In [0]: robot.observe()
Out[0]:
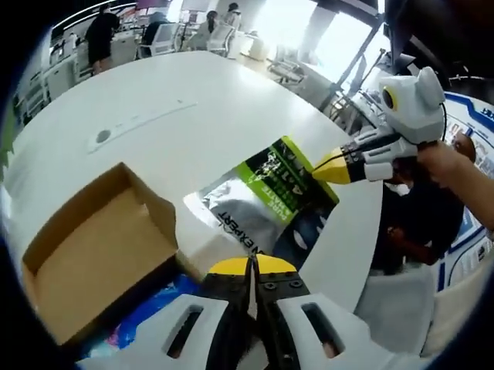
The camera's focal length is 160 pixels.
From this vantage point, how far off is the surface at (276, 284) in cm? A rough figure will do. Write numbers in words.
seven centimetres
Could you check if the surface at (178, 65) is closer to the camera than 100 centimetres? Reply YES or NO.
YES
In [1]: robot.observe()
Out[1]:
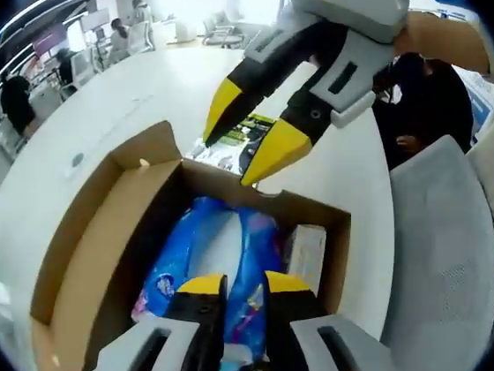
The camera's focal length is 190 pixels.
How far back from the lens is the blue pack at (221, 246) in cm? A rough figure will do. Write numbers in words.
thirteen centimetres
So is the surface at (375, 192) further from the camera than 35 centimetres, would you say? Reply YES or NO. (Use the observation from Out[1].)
NO
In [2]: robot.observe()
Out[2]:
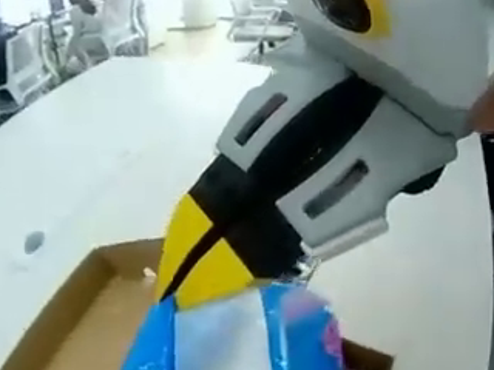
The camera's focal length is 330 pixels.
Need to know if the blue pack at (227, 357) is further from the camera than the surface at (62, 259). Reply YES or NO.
NO
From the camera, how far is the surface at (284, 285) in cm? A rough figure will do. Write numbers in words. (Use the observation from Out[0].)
seven centimetres
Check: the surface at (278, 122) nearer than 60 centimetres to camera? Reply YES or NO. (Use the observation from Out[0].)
YES
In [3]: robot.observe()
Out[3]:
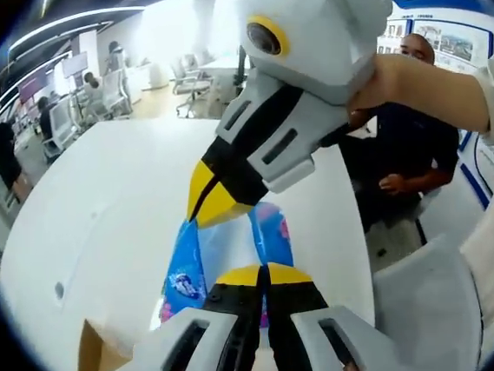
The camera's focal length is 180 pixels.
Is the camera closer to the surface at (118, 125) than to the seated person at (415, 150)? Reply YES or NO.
NO
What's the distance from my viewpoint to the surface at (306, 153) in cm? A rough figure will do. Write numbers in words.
ten centimetres
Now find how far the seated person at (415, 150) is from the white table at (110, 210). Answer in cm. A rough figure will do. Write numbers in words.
one hundred nine centimetres
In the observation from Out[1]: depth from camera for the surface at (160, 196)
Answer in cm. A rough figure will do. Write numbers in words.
fourteen centimetres
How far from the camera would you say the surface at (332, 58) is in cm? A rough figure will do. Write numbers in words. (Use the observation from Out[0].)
two hundred eighty-three centimetres
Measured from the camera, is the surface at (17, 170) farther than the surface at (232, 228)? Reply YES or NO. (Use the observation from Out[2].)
YES
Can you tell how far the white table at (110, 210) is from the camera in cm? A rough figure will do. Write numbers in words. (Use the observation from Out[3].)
thirty-four centimetres
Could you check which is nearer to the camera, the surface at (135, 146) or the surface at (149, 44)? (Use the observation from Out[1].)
the surface at (135, 146)
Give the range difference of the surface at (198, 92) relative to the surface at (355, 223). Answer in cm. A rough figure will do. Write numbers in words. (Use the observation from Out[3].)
two hundred thirteen centimetres
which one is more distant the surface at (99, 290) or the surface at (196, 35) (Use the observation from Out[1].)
the surface at (196, 35)
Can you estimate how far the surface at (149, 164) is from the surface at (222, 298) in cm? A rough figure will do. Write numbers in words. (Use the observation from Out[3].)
forty-eight centimetres
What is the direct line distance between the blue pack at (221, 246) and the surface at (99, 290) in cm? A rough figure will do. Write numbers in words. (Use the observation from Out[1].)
eleven centimetres
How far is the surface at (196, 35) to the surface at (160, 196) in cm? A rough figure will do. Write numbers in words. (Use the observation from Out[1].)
four hundred ninety-three centimetres
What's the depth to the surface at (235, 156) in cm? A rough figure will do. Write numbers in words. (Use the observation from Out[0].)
thirty centimetres
